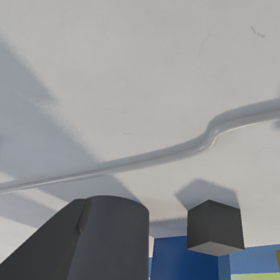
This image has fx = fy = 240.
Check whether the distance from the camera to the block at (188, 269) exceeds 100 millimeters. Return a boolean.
true
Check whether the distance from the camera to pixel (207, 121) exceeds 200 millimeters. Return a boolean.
false
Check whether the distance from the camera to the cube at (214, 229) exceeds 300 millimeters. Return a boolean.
false
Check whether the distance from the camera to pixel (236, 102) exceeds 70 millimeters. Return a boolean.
true
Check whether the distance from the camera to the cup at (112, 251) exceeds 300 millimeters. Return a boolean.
false
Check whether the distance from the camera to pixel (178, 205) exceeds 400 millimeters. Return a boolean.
false
